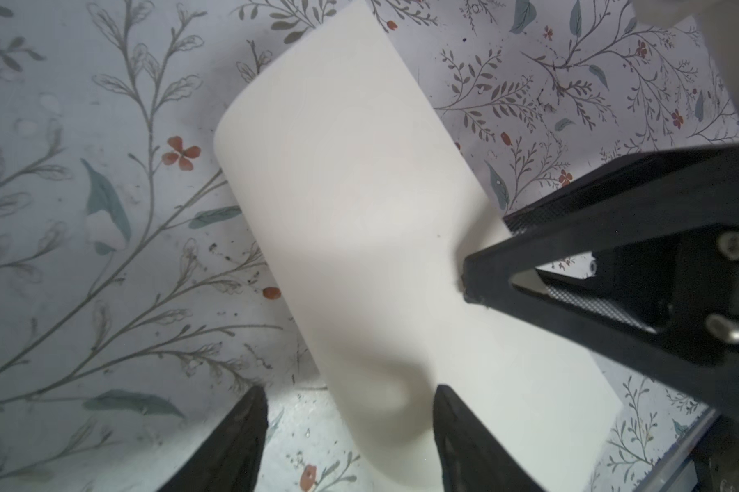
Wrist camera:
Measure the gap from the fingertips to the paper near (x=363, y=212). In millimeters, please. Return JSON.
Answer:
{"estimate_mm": 62}
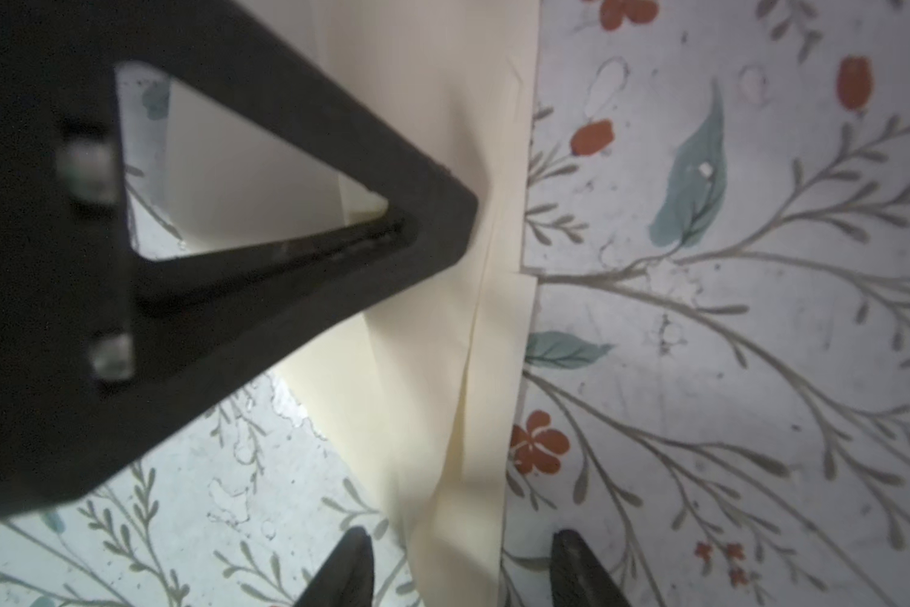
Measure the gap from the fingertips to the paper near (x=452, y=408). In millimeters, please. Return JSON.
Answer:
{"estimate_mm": 31}
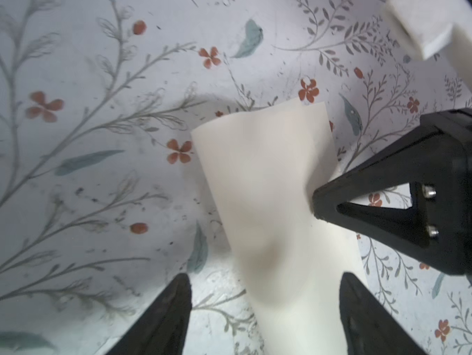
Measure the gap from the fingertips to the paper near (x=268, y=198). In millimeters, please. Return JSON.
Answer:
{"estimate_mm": 55}
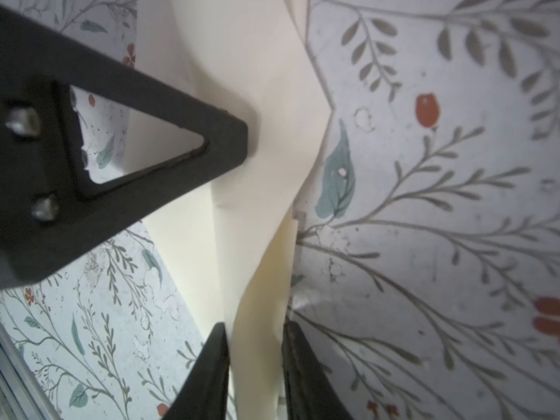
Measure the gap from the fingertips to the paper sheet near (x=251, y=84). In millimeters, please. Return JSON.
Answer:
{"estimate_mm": 94}
